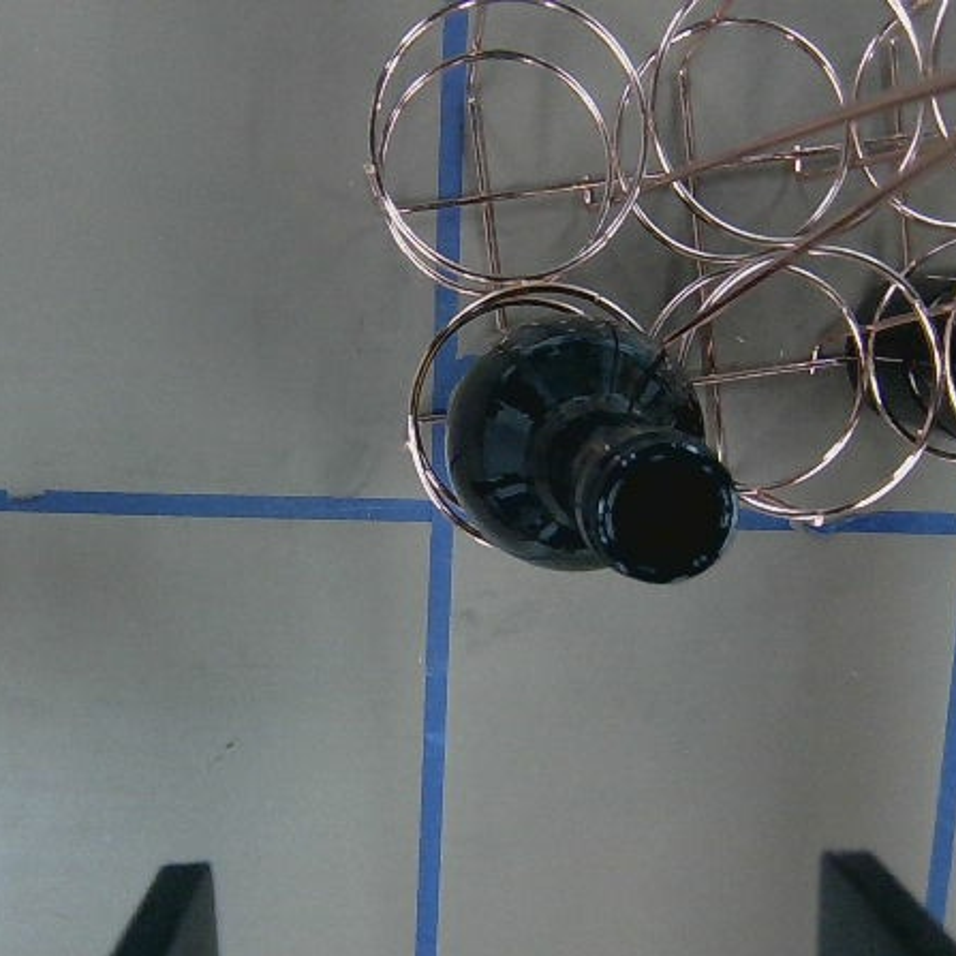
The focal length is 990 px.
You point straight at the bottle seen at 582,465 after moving 0.7 inches right and 2.5 inches up.
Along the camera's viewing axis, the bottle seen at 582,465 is 7.9 inches out.
